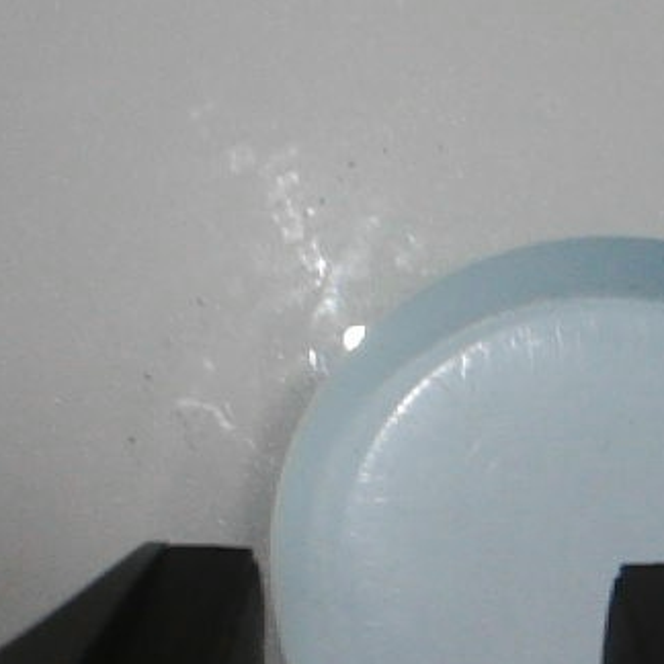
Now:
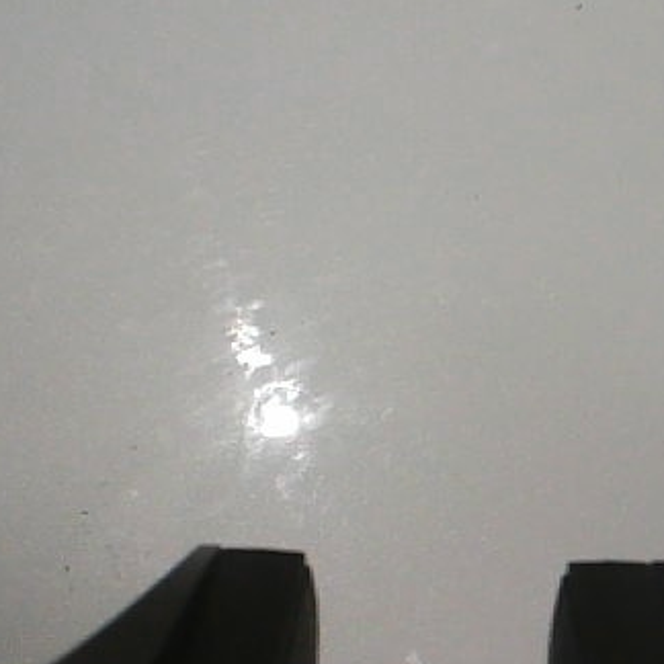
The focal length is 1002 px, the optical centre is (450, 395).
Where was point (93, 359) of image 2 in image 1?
[146, 217]
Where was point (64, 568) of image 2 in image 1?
[130, 444]
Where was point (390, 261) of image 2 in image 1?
[475, 86]
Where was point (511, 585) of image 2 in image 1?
[647, 437]
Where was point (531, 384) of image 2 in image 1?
[652, 211]
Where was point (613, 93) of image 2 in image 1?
out of view
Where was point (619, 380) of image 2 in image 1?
out of view
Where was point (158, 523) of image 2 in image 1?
[232, 390]
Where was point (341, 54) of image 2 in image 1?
out of view
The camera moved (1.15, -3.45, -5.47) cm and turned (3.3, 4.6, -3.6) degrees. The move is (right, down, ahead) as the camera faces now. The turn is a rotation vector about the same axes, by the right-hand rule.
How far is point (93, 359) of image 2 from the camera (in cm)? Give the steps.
Same point in image 1: (146, 217)
Lens distortion: small
Corrected for the turn = (146, 217) rotated by (-3.3, -4.6, 3.6) degrees = (69, 250)
Shift in y = 250 − 359 = -109 px
Pixels from centre = 250 − 395 = -145 px
Depth = (focal length × move down − pixels from centre × move ahead) ÷ shift = (1002 × (-3.45) − (-145) × (-5.47)) ÷ (-109) = (-3456.9 − 793.15) ÷ (-109) = -4250.05 ÷ (-109) = 39.0 cm
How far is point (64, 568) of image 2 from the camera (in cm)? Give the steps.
Same point in image 1: (130, 444)
Lens distortion: small
Corrected for the turn = (130, 444) rotated by (-3.3, -4.6, 3.6) degrees = (33, 481)
Shift in y = 481 − 568 = -87 px
Pixels from centre = 481 − 395 = 86 px
Depth = (focal length × move down − pixels from centre × move ahead) ÷ shift = (1002 × (-3.45) − 86 × (-5.47)) ÷ (-87) = (-3456.9 − (-470.42)) ÷ (-87) = -2986.48 ÷ (-87) = 34.3 cm
